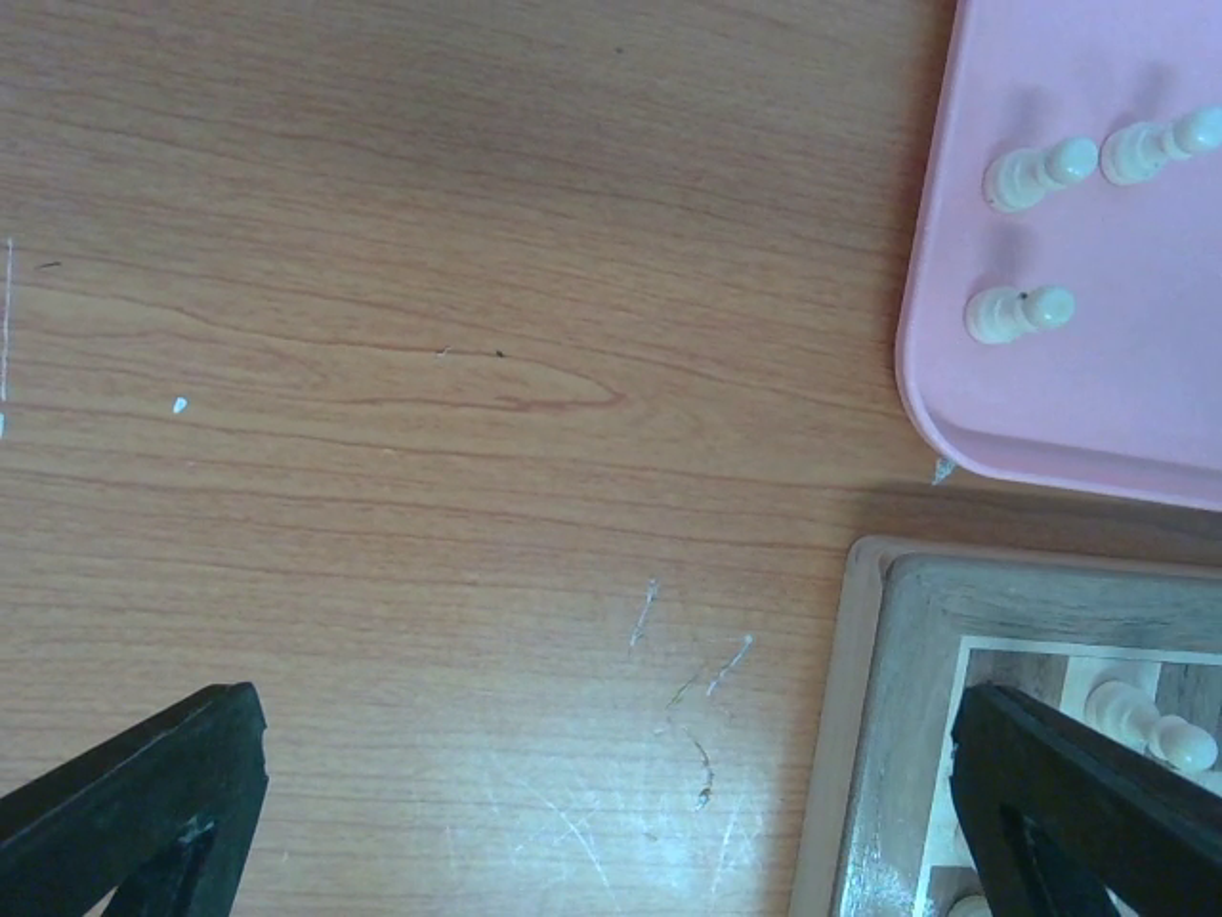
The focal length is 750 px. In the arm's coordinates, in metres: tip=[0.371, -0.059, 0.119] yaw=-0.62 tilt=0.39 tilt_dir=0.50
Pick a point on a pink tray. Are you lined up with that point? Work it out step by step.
Pink tray: at (1104, 405)
Spot straight below the gripper: (539, 559)
Gap right in the picture ≈ 0.167 m
Gap up in the picture ≈ 0.040 m
Picture right, in the arm's axes = (cos(yaw), sin(yaw)) = (cos(-0.62), sin(-0.62)) = (0.814, -0.581)
Picture up, in the arm's axes = (-sin(yaw), cos(yaw)) = (0.581, 0.814)
Move = gap right · picture right + gap up · picture up = 0.167 · (0.814, -0.581) + 0.040 · (0.581, 0.814) = (0.159, -0.064) m
Goal = tip + move = (0.371, -0.059) + (0.159, -0.064) = (0.530, -0.123) m
Length of the move = √(0.159² + (-0.064)²) = 0.171 m
Lined up (within 0.02 m)? 0.171 ≥ 0.02, so no
